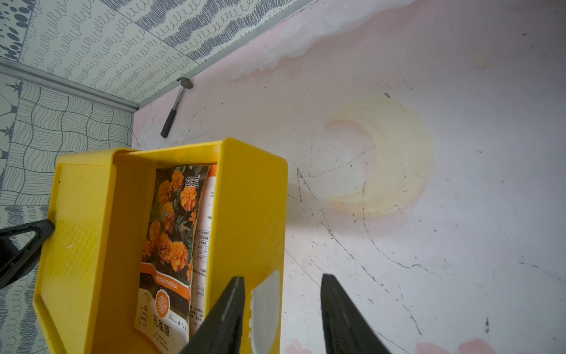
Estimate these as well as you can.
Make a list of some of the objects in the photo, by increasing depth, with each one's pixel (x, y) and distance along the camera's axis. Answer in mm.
- marigold seed packet: [164, 298]; 198 mm
- hammer: [185, 83]; 515 mm

